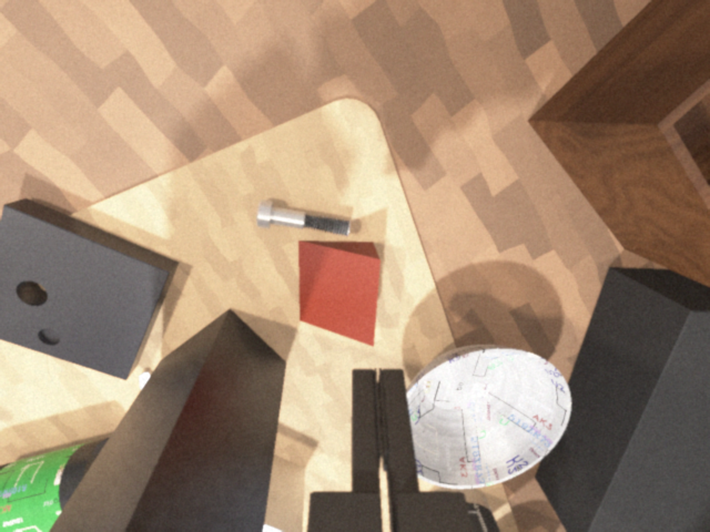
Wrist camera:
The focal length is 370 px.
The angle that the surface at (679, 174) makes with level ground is 89 deg.
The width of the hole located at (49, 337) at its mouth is 1 centimetre.
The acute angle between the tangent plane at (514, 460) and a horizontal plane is 65 deg.
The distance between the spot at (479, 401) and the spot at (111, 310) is 25 centimetres.
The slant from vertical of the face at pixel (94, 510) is 0 deg.
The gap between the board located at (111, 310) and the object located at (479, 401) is 15 centimetres.
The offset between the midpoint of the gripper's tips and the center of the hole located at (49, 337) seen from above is 18 centimetres.
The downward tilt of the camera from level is 67 deg.
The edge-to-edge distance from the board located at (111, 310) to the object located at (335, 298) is 7 centimetres.
